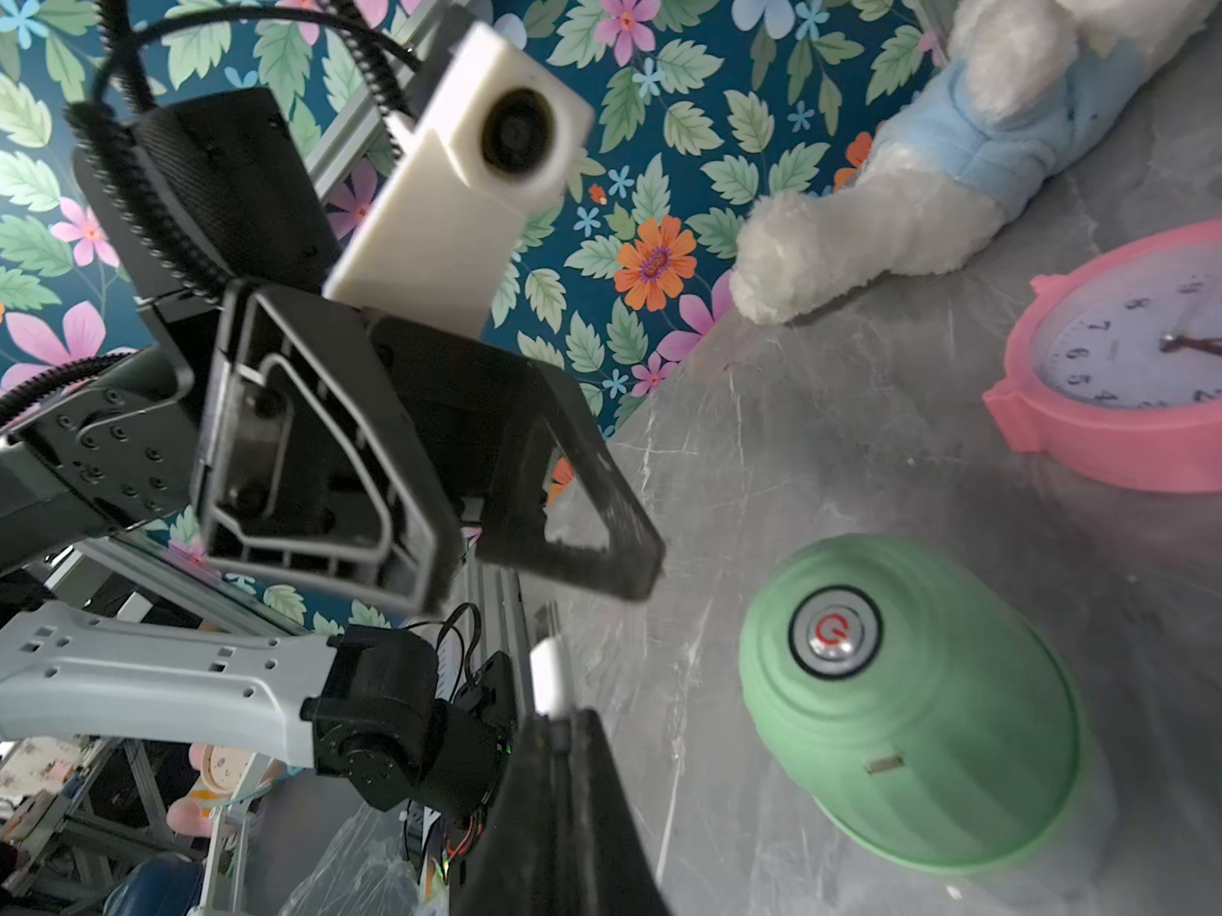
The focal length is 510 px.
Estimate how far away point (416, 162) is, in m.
0.130
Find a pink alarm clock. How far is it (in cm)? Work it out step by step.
Position in the image: (1128, 393)
Endpoints: (1121, 248), (1121, 486)
Apparent size = 486 - 248 = 238 px
Real size ≈ 10.6 cm
Depth = focal length · real size / apparent size = 510 · 10.6 / 238 = 22.7 cm
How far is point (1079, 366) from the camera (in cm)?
22.6
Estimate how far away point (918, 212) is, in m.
0.314
